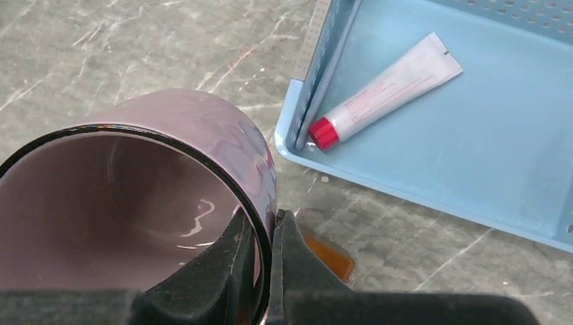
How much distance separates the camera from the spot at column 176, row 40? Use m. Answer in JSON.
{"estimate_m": 0.446}
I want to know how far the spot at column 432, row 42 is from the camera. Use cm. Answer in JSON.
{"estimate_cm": 42.7}
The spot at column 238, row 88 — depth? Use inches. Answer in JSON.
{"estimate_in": 17.3}
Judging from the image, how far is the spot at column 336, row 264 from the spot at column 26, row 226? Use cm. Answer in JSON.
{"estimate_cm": 23.7}
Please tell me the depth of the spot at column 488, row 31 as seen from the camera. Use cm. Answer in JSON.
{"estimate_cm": 43.0}
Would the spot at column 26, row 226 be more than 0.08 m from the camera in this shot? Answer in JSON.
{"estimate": true}
